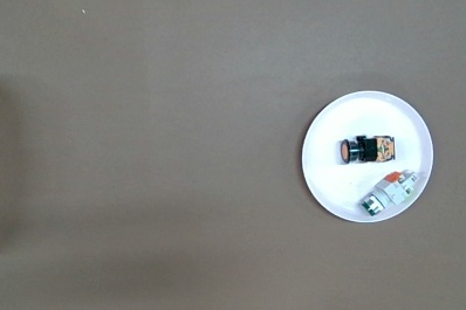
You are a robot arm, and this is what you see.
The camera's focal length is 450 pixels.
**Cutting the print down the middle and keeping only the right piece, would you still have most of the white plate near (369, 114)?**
yes

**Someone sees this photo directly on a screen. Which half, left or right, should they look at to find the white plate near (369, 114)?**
right

